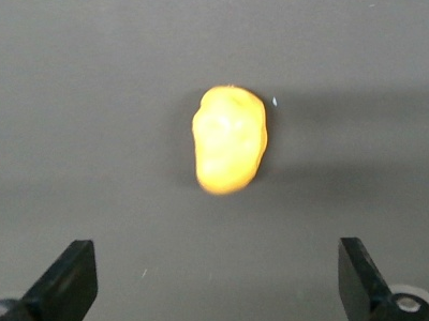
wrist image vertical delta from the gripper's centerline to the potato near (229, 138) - 0.9 inches up.
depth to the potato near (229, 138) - 13.2 inches.
